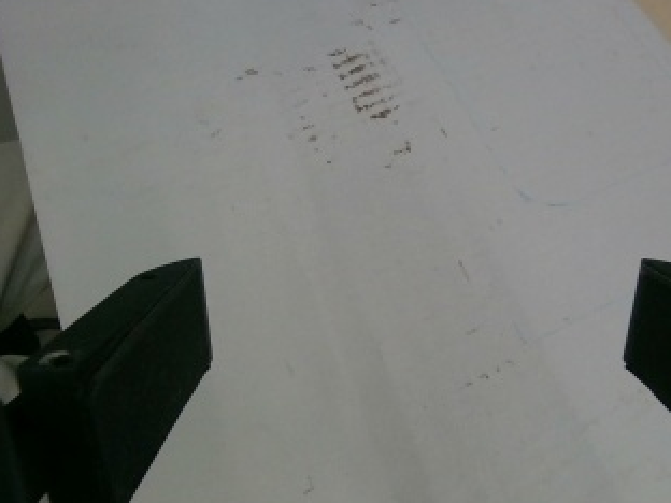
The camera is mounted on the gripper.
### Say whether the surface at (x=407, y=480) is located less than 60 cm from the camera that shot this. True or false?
True.

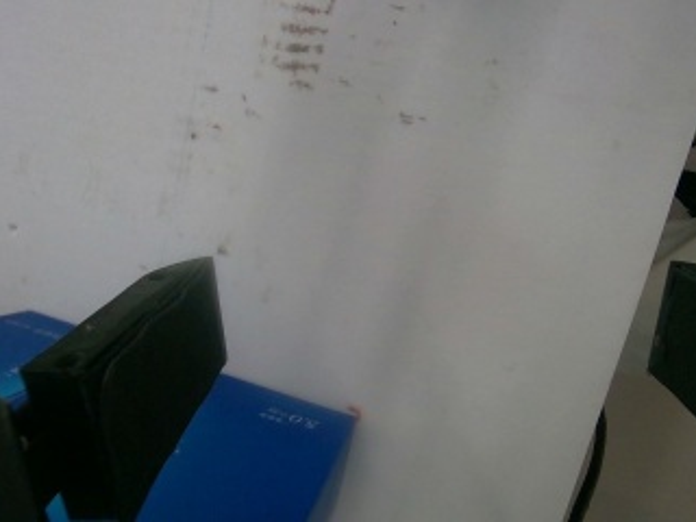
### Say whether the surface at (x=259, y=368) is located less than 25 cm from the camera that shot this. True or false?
False.

